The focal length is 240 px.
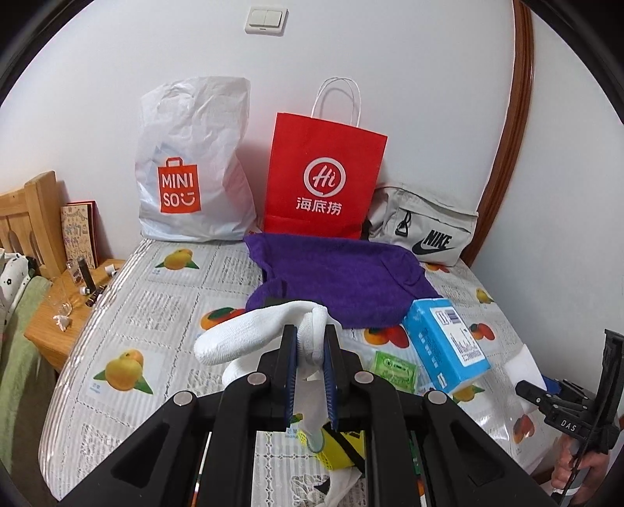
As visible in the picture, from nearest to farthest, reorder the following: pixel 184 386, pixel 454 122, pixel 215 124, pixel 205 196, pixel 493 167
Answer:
pixel 184 386 → pixel 215 124 → pixel 205 196 → pixel 454 122 → pixel 493 167

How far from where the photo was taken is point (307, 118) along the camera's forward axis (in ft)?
1.271

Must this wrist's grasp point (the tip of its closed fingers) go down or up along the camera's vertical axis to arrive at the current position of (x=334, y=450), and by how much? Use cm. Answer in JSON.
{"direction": "down", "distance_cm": 14.1}

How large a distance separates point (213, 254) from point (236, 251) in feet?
0.162

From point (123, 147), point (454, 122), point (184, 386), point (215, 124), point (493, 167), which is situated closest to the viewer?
point (184, 386)

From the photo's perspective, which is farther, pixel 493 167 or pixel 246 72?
pixel 493 167

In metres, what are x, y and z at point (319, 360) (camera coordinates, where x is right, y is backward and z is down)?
(0.006, -0.121, 0.048)

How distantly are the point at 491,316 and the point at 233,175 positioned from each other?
2.169 ft

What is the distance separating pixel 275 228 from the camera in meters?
0.528

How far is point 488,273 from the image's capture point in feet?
2.189

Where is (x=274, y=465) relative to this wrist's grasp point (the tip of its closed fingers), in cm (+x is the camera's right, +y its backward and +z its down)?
(-3.4, -5.4, 16.6)

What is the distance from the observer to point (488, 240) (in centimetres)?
67.3

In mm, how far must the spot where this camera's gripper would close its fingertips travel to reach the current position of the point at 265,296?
207

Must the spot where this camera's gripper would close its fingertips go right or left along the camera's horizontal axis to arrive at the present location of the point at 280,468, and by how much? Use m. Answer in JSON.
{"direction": "left", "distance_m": 0.028}

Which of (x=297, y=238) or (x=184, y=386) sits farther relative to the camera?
(x=297, y=238)

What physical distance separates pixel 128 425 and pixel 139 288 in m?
0.233

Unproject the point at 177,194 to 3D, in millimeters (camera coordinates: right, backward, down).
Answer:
(-230, -362, -134)

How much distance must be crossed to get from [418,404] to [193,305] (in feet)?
1.126

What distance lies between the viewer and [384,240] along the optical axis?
0.561 m

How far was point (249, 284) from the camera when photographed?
0.397 meters

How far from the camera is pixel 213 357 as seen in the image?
10.9cm

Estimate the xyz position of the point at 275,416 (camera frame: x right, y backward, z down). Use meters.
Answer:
(-0.010, -0.062, 0.044)

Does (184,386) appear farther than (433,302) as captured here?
No

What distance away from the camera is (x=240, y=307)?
0.351 m

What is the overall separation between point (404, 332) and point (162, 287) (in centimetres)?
41.5

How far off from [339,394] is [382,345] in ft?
1.009

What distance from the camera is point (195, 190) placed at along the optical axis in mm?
365
